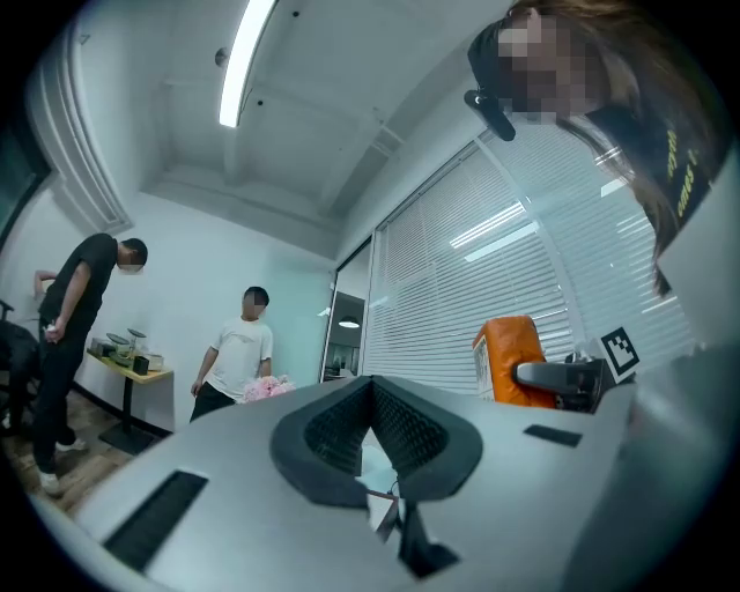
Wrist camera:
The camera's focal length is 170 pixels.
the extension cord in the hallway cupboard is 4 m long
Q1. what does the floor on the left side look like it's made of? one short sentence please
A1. it looks like it's made of wood.

Q2. Work out how far the point at (369, 182) is from the camera's viewpoint. No need to be exact.
A2. 8 feet

Q3. Estimate depth: the point at (405, 162). No need to be exact.
A3. 5 feet

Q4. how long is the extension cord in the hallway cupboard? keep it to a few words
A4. 4 m long

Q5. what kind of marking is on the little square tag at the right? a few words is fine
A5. a black and white fiducial-style pattern

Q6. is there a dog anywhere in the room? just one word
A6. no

